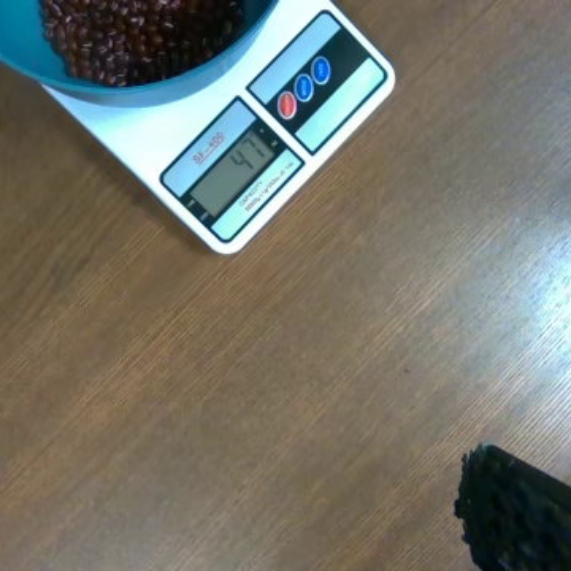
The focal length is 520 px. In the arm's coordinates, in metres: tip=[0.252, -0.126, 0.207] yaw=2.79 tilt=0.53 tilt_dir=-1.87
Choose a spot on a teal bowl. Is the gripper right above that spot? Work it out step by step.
Teal bowl: pixel (2, 22)
Spot straight below the gripper: (238, 368)
Error right in the image ≈ -0.118 m
Error up in the image ≈ 0.174 m
Image right, in the arm's axes = (cos(yaw), sin(yaw)) = (cos(2.79), sin(2.79)) = (-0.939, 0.344)
Image up, in the arm's axes = (-sin(yaw), cos(yaw)) = (-0.344, -0.939)
Move = error right × image right + error up × image up = -0.118 × (-0.939, 0.344) + 0.174 × (-0.344, -0.939) = (0.051, -0.204) m
Goal = tip + move = (0.252, -0.126) + (0.051, -0.204) = (0.303, -0.330) m
Length of the move = √(0.051² + (-0.204)²) = 0.210 m
Lined up (within 0.02 m)? 0.210 ≥ 0.02, so no
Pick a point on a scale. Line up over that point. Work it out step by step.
Scale: pixel (224, 149)
Spot straight below the gripper: (238, 368)
Error right in the image ≈ -0.010 m
Error up in the image ≈ 0.128 m
Image right, in the arm's axes = (cos(yaw), sin(yaw)) = (cos(2.79), sin(2.79)) = (-0.939, 0.344)
Image up, in the arm's axes = (-sin(yaw), cos(yaw)) = (-0.344, -0.939)
Move = error right × image right + error up × image up = -0.010 × (-0.939, 0.344) + 0.128 × (-0.344, -0.939) = (-0.035, -0.124) m
Goal = tip + move = (0.252, -0.126) + (-0.035, -0.124) = (0.217, -0.250) m
Length of the move = √((-0.035)² + (-0.124)²) = 0.129 m
Lined up to begin with (within 0.02 m)? 0.129 ≥ 0.02, so no
